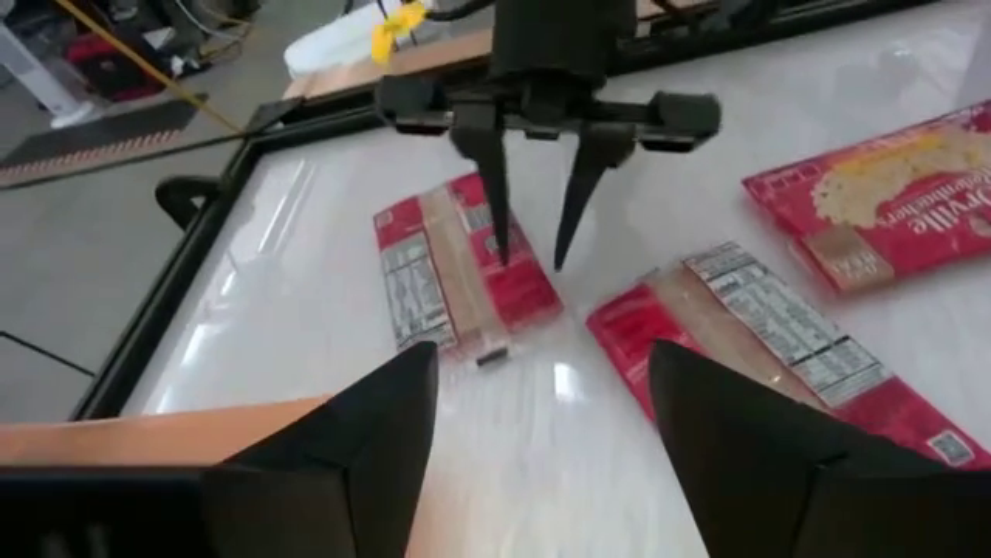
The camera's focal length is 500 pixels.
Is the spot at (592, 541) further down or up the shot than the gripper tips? down
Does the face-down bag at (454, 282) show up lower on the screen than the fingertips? no
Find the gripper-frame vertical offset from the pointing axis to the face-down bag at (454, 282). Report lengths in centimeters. 5.7 cm down
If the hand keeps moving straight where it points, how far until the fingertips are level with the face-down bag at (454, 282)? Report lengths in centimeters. 21.7 cm
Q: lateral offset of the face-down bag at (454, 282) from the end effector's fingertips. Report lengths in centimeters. 4.1 cm to the left
